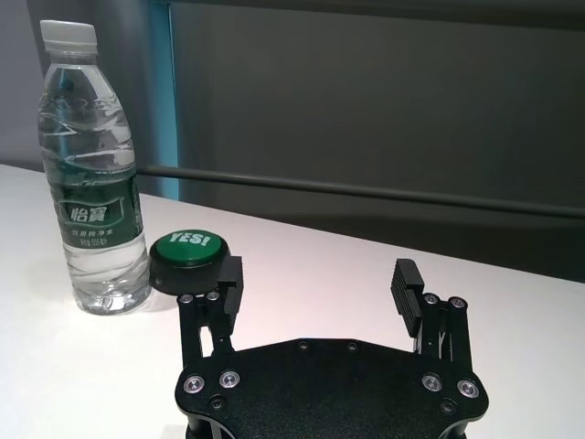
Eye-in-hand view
Work out which of the button seen at (187,259) and the surface at (15,212) is closer to the camera.
Options: the button seen at (187,259) | the surface at (15,212)
Answer: the button seen at (187,259)
What is the distance between the button seen at (187,259) and the surface at (293,238), measured point to point?
Options: 152 mm | 272 mm | 486 mm
Answer: 152 mm
what is distance of the surface at (188,71) to the camera
Options: 1052 mm | 665 mm
Answer: 665 mm
Would you say the surface at (242,106) is behind the surface at (532,285), depth-wise, from the camera's view?
Options: No | Yes
Answer: Yes
I want to know how far the surface at (99,303) is from the camera.
Options: 783 mm | 392 mm | 278 mm | 554 mm
Answer: 278 mm
Which sits closer to the camera, the surface at (293,238) or the surface at (365,409), in this frame?
Options: the surface at (365,409) | the surface at (293,238)
Answer: the surface at (365,409)
